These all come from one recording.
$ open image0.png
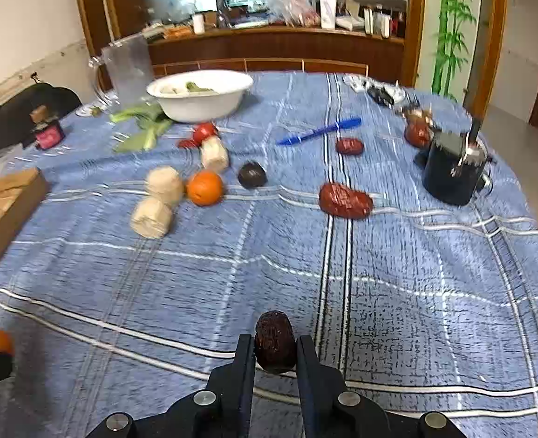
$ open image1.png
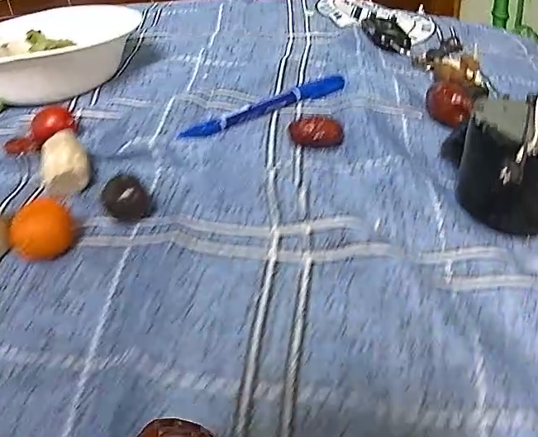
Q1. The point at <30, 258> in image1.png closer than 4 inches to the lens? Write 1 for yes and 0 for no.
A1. 0

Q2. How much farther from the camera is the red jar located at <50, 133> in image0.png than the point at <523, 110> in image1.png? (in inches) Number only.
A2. 7.6

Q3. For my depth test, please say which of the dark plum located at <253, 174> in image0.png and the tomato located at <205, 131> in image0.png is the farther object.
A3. tomato

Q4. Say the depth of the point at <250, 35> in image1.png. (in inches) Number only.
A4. 18.0

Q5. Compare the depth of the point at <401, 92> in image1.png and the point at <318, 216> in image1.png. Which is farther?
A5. point at <401, 92> in image1.png

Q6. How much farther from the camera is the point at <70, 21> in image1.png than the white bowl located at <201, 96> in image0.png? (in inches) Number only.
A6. 3.3

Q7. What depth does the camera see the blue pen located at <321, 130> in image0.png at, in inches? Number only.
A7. 13.3

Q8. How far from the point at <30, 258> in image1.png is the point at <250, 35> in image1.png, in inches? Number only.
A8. 12.4

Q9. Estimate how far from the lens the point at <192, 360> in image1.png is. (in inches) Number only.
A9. 7.2

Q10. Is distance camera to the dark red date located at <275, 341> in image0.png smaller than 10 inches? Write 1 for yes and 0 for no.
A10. 1

